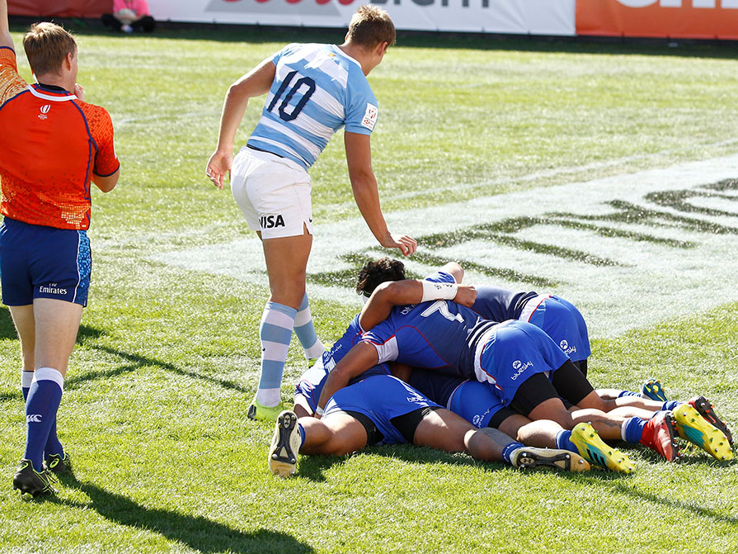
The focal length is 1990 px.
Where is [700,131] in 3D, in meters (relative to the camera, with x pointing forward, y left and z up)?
(27.67, -4.62, 2.02)

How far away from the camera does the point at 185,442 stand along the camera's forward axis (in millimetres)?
8795

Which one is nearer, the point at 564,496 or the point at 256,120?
the point at 564,496

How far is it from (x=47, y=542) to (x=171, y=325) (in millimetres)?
5467

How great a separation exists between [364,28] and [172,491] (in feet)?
8.94

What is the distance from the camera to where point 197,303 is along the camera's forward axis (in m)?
13.3

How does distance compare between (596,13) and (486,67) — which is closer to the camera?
(486,67)

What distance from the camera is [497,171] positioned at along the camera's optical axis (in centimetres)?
2274

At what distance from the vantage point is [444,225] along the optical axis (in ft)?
58.6

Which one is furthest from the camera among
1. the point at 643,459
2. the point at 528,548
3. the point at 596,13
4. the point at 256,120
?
the point at 596,13

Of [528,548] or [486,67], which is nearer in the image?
[528,548]

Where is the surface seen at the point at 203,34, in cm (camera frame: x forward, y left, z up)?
(5213, 434, 635)

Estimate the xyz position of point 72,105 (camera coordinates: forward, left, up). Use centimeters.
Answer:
(749, 112, 65)

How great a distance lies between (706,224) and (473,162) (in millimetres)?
6203

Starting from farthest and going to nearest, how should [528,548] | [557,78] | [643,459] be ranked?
[557,78] → [643,459] → [528,548]

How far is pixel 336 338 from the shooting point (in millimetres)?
12049

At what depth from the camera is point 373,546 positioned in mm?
6898

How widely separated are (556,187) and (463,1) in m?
30.4

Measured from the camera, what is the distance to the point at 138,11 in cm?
5142

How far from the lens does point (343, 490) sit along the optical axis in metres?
7.78

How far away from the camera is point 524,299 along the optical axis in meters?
9.86

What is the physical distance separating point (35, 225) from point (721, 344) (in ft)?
17.3

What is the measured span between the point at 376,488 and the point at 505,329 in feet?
4.64
